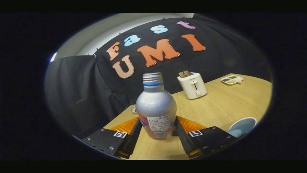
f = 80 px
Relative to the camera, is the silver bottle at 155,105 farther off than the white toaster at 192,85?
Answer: No
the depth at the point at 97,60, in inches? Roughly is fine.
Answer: 40 in
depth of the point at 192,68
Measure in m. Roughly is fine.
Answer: 0.67 m
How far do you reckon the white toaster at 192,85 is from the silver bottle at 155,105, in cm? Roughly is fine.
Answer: 39 cm
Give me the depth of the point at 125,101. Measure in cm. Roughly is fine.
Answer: 120 cm
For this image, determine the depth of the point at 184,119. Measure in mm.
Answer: 120 mm
